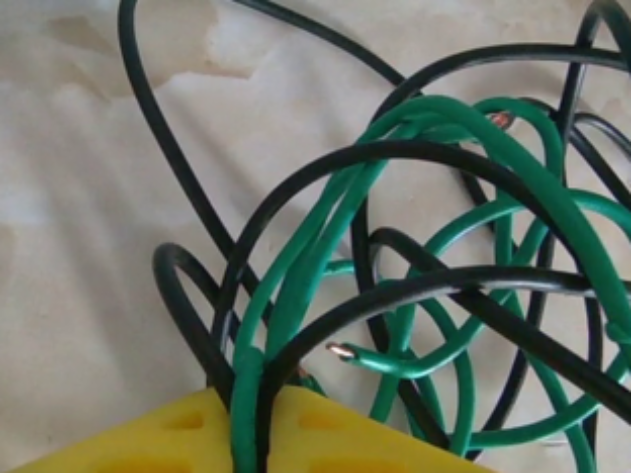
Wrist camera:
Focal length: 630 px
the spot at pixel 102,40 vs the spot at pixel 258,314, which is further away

spot at pixel 102,40

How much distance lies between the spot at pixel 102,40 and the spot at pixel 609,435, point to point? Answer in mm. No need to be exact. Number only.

160

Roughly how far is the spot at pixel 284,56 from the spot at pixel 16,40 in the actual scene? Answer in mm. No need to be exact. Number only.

62

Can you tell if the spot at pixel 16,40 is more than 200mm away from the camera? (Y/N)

N

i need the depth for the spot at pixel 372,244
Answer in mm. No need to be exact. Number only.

121

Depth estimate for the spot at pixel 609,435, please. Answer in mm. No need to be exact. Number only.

175

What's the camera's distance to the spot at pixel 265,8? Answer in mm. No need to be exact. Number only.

150

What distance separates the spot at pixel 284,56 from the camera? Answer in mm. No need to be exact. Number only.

151

